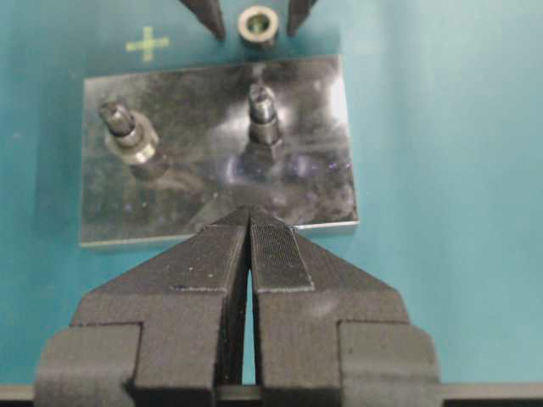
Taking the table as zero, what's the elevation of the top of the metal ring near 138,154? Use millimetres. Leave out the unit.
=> 53
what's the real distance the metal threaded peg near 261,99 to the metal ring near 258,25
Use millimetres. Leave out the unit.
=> 113
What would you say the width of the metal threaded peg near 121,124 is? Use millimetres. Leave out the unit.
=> 13
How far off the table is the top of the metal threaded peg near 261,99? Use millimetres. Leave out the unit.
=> 76
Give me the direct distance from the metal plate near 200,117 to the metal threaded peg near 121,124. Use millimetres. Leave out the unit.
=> 59
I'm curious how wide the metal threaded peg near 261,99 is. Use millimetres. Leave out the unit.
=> 11
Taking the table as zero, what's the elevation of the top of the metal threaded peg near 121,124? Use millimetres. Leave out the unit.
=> 77
